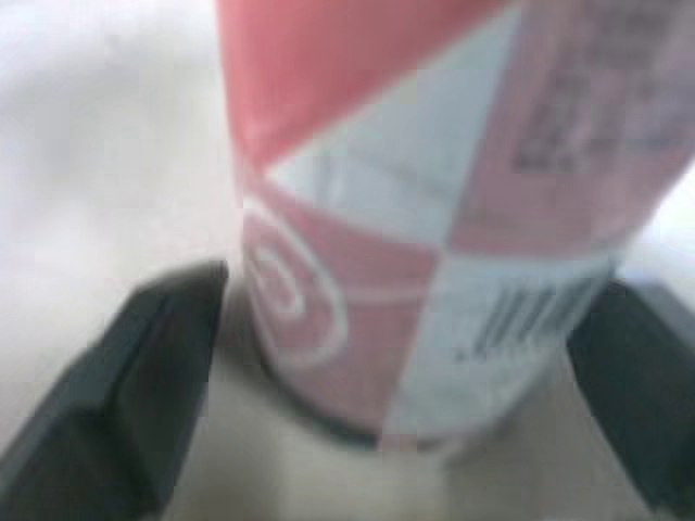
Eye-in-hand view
Which one's further back, pixel (64, 176) or pixel (518, 445)?
Pixel (64, 176).

What depth would a depth sensor at the camera report for pixel (462, 355), in inches?
Approximately 2.4in.

Report the point-to-point distance between pixel (240, 469) and the tube wall at (436, 272). Use inches.
Approximately 1.9in.

Give me the range from the camera to the tube wall at (436, 272). Use inches.
Approximately 2.3in.

